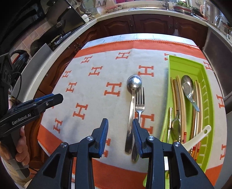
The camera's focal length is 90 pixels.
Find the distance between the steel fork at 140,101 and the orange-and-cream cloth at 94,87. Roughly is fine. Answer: Estimated: 0.15 metres.
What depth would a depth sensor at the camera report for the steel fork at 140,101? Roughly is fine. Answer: 0.21 metres or so.
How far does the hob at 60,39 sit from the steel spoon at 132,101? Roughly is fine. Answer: Straight line: 0.78 metres.
